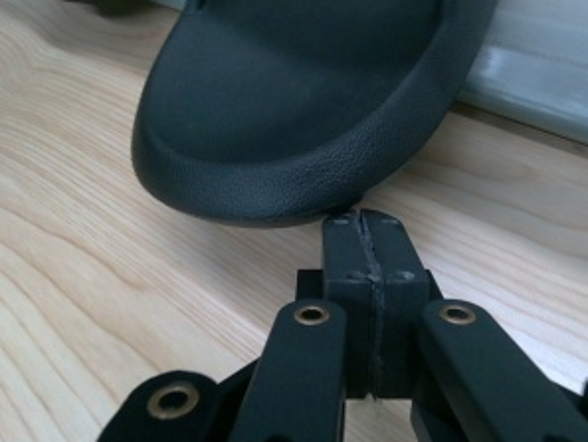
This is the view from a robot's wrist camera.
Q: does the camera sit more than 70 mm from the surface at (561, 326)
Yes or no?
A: yes
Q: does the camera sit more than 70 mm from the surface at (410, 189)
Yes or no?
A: yes
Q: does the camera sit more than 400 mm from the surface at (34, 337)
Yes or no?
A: no
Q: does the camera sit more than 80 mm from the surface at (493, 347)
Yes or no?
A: no
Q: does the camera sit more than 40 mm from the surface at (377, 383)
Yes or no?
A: yes
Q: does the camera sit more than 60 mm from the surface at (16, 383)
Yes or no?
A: yes
